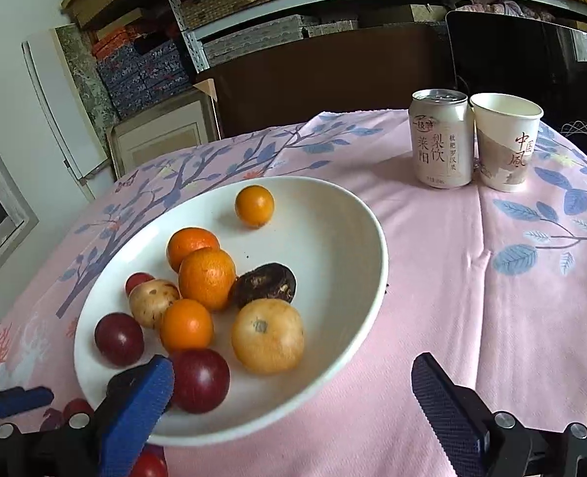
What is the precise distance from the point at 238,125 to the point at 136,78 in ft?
2.091

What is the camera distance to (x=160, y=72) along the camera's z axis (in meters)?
1.150

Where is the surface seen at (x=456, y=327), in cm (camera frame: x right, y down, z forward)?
(9.9, 5.1, 16.0)

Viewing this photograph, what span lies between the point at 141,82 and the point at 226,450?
5.053 ft

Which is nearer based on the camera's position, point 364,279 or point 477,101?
point 364,279

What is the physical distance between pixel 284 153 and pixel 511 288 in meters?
0.334

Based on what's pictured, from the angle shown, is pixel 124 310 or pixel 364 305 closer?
pixel 364 305

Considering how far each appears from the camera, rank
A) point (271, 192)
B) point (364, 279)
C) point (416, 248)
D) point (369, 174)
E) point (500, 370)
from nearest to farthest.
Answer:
point (500, 370), point (364, 279), point (416, 248), point (271, 192), point (369, 174)

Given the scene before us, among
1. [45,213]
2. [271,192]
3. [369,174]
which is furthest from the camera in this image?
[45,213]

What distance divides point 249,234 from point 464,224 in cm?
19.0

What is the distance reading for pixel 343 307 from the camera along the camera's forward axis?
18.1 cm

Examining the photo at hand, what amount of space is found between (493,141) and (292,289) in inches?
8.58

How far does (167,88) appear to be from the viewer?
119.5 cm

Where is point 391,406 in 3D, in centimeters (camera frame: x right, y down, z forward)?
(5.2, 8.7, 13.7)

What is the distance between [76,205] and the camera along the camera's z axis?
3.896 ft

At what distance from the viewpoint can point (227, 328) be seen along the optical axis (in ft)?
0.654

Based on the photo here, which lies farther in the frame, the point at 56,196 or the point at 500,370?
the point at 56,196

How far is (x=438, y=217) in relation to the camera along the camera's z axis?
242mm

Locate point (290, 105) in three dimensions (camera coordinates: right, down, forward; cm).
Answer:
(-1.1, -48.6, 103.7)

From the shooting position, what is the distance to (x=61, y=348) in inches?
9.51

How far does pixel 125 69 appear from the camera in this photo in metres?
1.160

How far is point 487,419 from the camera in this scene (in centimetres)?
6.0

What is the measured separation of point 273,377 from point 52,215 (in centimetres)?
142.6
